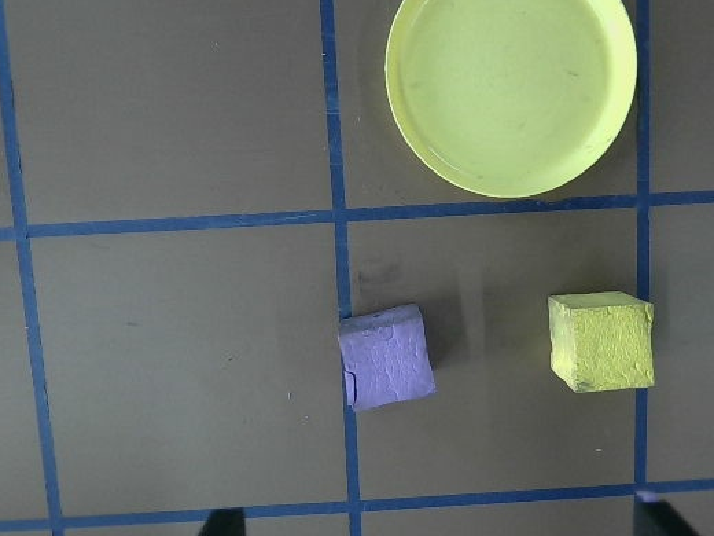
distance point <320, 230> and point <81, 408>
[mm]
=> Around 239 mm
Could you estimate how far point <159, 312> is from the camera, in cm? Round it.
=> Around 50 cm
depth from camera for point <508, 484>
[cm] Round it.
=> Around 52 cm
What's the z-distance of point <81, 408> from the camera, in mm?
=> Around 515 mm
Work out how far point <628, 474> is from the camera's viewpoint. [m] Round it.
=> Around 0.51 m
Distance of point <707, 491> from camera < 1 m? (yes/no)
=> Yes
